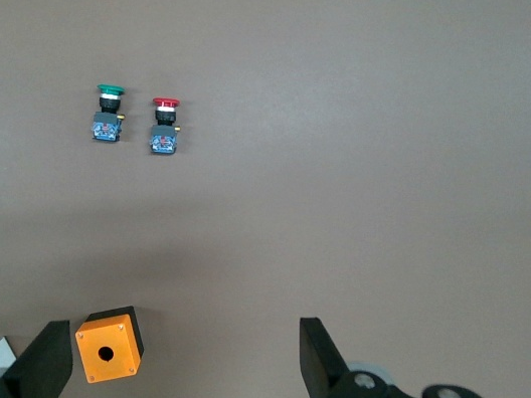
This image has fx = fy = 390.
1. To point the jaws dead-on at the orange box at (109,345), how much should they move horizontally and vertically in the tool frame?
To aim the arm at the orange box, jog it 131 millimeters to the left and 211 millimeters down.
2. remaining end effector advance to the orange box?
Along the tool axis, the orange box sits beyond the tool tip by 363 millimeters.
